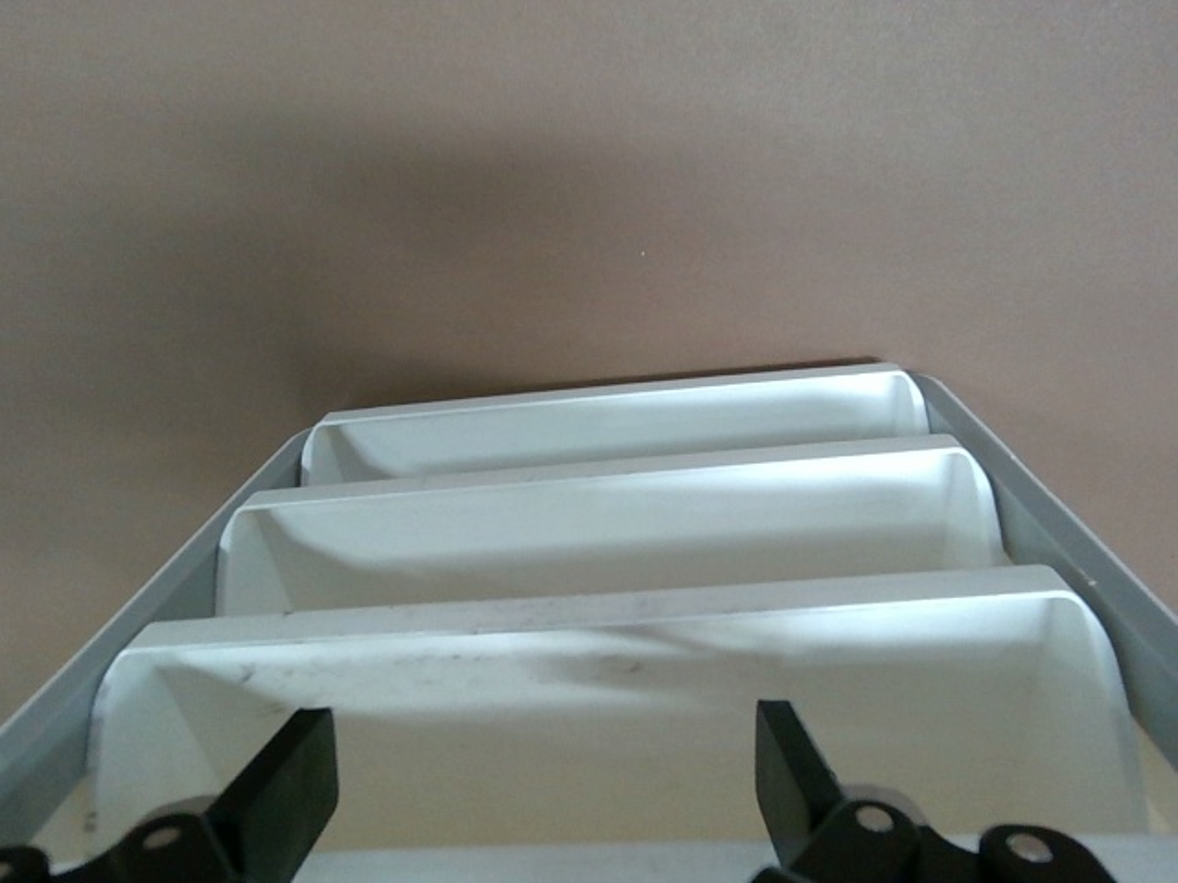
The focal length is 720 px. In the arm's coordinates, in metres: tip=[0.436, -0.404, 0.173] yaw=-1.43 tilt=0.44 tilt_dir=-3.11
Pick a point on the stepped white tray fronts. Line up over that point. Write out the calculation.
Stepped white tray fronts: pixel (608, 506)
Where the gripper would land: (559, 640)
Gap right in the image ≈ 0.011 m
Gap up in the image ≈ -0.004 m
Image right, in the arm's axes = (cos(yaw), sin(yaw)) = (cos(-1.43), sin(-1.43)) = (0.140, -0.990)
Image up, in the arm's axes = (-sin(yaw), cos(yaw)) = (0.990, 0.140)
Move = gap right × image right + gap up × image up = 0.011 × (0.140, -0.990) + (-0.004) × (0.990, 0.140) = (-0.002, -0.011) m
Goal = tip + move = (0.436, -0.404) + (-0.002, -0.011) = (0.434, -0.415) m
Length of the move = √((-0.002)² + (-0.011)²) = 0.011 m
Already lined up (within 0.02 m)? 0.011 < 0.02, so yes
